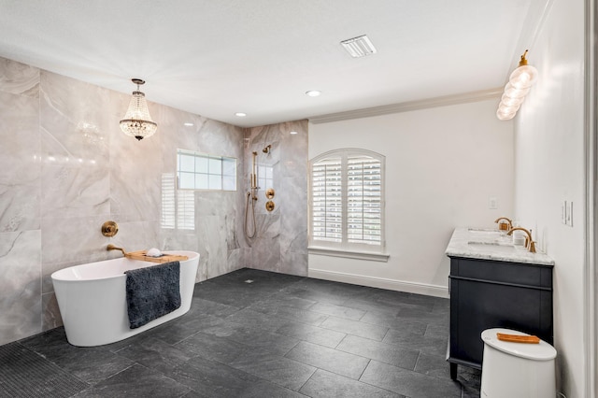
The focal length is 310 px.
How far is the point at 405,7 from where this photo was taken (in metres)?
2.04

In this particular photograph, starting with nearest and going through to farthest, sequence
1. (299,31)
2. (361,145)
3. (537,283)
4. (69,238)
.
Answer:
(537,283) → (299,31) → (69,238) → (361,145)

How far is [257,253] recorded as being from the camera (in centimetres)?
556

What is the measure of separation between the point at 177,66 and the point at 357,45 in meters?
1.69

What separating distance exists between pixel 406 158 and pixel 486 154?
92cm

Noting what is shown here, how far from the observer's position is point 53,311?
3.11 meters

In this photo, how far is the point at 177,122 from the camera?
4441 millimetres

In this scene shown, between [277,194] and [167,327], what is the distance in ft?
9.06

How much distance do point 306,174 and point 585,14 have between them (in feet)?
12.7

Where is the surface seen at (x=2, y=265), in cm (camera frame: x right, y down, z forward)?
(-266, 60, 276)

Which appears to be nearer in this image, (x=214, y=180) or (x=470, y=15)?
(x=470, y=15)

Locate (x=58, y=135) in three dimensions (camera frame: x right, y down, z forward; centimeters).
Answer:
(-246, -65, 314)

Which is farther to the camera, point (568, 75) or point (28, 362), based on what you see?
point (28, 362)

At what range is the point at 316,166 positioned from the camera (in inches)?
194

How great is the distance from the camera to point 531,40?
240cm

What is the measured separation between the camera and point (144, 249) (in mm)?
3943

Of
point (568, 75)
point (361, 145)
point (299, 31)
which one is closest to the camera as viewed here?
point (568, 75)

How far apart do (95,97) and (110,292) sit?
2183 millimetres

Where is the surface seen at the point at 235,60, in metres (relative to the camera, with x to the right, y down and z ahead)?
(-0.58, -1.27, 2.81)

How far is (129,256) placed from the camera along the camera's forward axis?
3605 mm

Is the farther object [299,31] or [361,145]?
[361,145]

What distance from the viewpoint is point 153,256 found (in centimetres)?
359

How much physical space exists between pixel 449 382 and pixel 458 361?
0.58 feet
